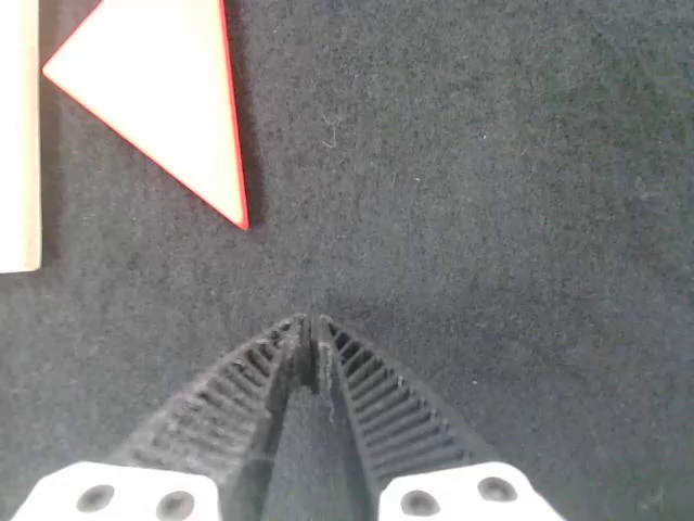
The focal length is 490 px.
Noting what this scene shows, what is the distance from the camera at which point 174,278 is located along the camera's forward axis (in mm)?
144

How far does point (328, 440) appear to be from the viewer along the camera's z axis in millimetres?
137

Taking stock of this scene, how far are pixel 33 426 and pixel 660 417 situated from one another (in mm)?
183

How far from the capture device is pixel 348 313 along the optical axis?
0.15m

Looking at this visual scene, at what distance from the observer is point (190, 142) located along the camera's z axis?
14.0 cm

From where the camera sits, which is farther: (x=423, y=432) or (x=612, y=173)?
(x=612, y=173)

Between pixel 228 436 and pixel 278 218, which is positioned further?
pixel 278 218

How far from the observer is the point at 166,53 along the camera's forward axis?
0.464 ft

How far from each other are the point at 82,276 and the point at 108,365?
0.03 meters

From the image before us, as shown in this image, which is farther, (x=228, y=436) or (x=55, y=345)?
(x=55, y=345)

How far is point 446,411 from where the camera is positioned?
93 mm

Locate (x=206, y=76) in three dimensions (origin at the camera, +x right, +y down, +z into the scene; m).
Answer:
(-0.038, -0.050, 0.142)

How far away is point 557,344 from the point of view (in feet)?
0.49

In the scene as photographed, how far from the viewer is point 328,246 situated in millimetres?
148

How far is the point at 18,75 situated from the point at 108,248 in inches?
2.16

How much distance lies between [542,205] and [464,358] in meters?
0.05

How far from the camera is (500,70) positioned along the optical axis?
15.3 cm

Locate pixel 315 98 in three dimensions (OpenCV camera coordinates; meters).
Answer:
(-0.008, -0.047, 0.150)

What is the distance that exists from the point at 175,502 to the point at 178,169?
3.62 inches

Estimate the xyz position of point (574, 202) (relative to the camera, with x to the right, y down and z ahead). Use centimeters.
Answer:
(7.2, -1.6, 15.2)

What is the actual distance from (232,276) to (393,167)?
0.06m
